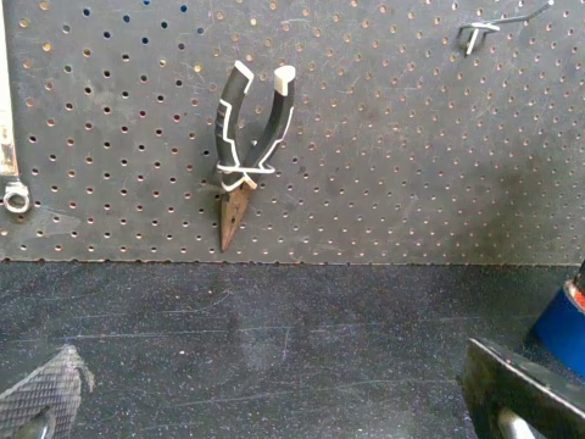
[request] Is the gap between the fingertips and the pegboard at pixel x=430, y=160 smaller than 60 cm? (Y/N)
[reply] Y
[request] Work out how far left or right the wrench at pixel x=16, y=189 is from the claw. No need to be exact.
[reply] left by 20 cm
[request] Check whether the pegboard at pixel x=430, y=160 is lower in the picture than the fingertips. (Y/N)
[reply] N
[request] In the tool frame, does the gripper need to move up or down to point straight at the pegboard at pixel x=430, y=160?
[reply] down
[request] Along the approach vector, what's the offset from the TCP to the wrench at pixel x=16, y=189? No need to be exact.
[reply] 19 cm
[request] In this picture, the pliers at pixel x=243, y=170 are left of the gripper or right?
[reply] left
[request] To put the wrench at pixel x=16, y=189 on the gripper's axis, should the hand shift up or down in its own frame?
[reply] down
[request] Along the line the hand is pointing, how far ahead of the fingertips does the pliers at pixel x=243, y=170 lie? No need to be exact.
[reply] 22 cm
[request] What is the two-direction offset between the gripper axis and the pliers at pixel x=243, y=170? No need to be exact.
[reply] left by 3 cm and down by 3 cm
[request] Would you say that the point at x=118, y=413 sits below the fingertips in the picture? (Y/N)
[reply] Y
